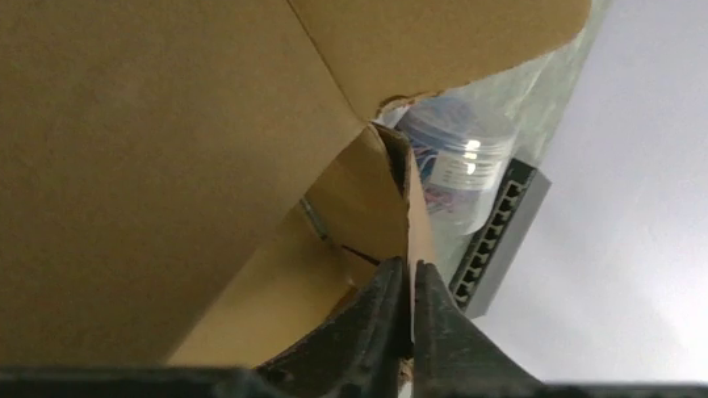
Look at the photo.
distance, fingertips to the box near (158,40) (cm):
8.1
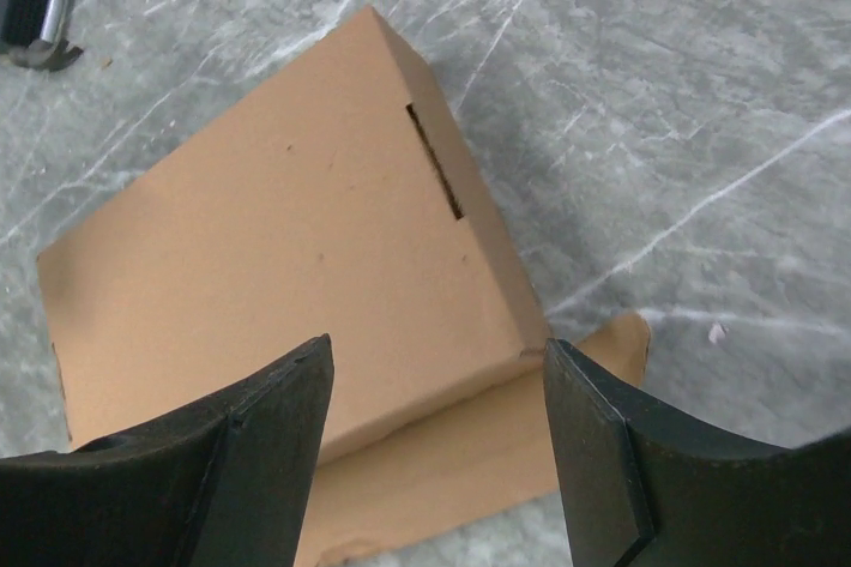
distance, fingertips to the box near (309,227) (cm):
12.2
